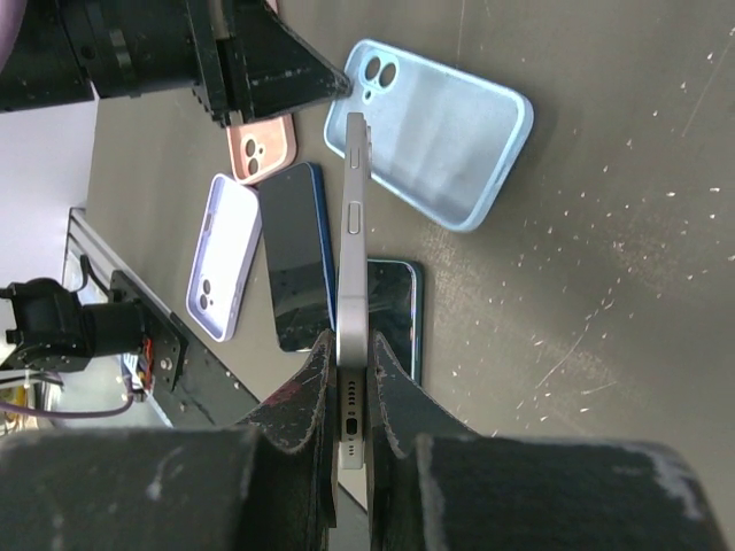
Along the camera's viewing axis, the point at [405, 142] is twenty-nine centimetres out.
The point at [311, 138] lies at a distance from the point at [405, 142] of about ten centimetres.
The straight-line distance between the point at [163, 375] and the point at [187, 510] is fifty-four centimetres.
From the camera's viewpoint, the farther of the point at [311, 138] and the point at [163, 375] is the point at [163, 375].
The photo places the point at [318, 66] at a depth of twenty-nine centimetres.
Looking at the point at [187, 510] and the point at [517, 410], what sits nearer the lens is the point at [187, 510].
